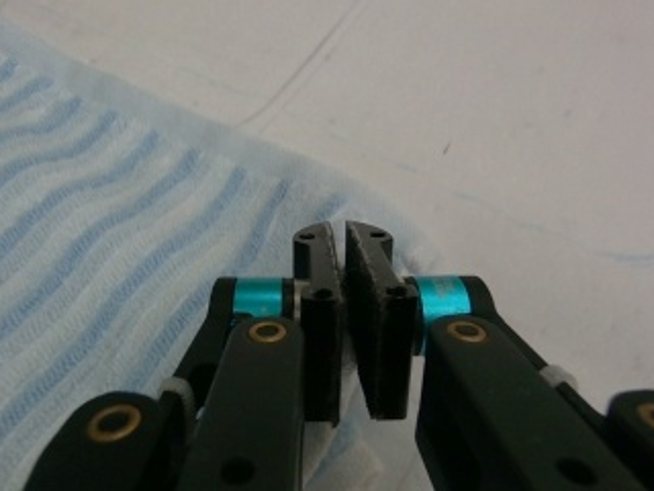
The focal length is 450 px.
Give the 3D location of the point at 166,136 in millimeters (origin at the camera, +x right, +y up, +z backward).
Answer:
(-56, 38, -150)

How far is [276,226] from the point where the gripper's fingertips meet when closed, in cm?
2.8

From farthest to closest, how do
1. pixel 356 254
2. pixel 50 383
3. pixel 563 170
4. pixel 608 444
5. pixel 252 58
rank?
1. pixel 252 58
2. pixel 563 170
3. pixel 50 383
4. pixel 356 254
5. pixel 608 444

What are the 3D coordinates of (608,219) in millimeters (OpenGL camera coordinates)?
(79, 7, -131)

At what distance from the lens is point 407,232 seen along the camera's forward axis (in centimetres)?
13.1

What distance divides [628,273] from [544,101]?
0.06 meters

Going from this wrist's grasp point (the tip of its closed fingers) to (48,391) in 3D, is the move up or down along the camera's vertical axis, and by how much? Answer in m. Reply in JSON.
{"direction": "down", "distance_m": 0.034}

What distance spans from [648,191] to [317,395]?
116 millimetres

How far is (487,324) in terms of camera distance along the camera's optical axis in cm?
7.2

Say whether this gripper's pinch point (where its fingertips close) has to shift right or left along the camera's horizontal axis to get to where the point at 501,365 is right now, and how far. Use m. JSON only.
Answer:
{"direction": "right", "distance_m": 0.024}

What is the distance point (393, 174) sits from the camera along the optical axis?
0.457 feet

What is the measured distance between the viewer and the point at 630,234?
0.422 ft

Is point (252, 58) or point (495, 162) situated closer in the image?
point (495, 162)

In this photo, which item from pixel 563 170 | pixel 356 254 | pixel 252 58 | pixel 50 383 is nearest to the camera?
pixel 356 254

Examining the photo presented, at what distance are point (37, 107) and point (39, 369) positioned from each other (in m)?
0.10

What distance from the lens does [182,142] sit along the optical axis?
0.487 ft

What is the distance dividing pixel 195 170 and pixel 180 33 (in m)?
0.07

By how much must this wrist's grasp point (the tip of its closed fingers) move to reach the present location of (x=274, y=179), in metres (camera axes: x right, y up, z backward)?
(-0.016, 0.028, -0.028)

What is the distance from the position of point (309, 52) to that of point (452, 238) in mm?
87

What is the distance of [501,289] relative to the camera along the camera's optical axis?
123 millimetres

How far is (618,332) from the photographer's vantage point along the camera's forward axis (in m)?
0.12

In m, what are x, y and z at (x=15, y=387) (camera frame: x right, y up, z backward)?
(-0.086, -0.039, -0.115)

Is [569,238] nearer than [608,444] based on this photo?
No

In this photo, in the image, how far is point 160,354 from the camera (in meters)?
0.12

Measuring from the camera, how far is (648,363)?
0.375 feet

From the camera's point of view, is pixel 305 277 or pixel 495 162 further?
pixel 495 162

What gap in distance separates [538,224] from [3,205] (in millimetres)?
169
